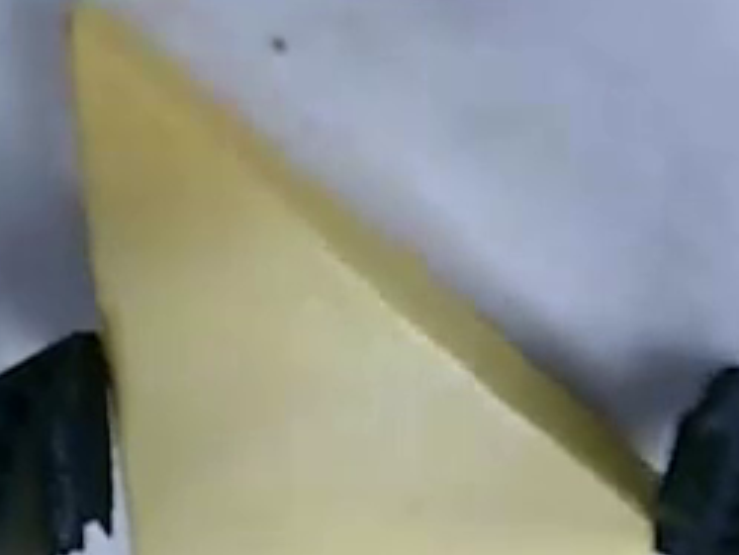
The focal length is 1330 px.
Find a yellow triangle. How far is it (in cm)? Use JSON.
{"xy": [375, 503], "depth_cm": 12.3}
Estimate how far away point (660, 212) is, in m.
0.117
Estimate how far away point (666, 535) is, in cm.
11.8
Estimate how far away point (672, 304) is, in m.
0.121
